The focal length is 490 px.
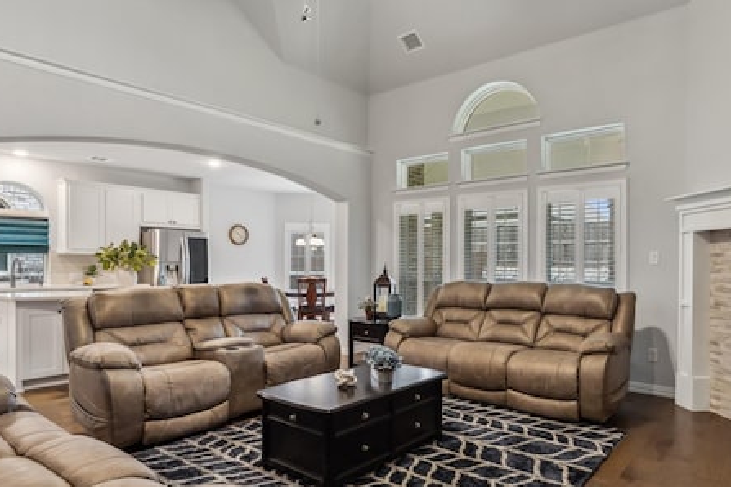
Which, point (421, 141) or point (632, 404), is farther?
point (421, 141)

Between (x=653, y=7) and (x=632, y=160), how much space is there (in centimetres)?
138

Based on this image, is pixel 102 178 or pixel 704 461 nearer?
pixel 704 461

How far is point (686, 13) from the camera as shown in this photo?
4194 millimetres

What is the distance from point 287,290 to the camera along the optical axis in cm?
1046

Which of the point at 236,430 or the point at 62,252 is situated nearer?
the point at 236,430

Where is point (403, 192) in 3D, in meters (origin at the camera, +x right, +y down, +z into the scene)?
(0.51, -0.65, 6.32)

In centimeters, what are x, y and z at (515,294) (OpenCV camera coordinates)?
(149, 51, 468)

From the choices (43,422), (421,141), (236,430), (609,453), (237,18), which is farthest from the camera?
(421,141)

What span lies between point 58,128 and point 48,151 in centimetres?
342

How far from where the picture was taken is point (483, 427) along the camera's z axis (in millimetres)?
3467

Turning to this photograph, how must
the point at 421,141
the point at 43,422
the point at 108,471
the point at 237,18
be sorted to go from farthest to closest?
the point at 421,141 > the point at 237,18 > the point at 43,422 > the point at 108,471

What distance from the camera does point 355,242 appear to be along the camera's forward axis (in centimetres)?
649

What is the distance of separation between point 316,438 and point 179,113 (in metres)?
3.42

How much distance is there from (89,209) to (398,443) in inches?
257

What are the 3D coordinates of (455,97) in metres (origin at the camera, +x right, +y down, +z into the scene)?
(1.10, -1.74, 5.88)

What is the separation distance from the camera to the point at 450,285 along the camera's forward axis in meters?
5.22

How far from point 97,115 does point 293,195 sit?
618 centimetres

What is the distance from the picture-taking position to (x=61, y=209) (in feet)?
24.7

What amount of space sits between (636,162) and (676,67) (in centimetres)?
88

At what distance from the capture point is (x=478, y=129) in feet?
18.8

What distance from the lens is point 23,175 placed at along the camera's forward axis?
7.36m

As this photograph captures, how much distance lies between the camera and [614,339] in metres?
3.50
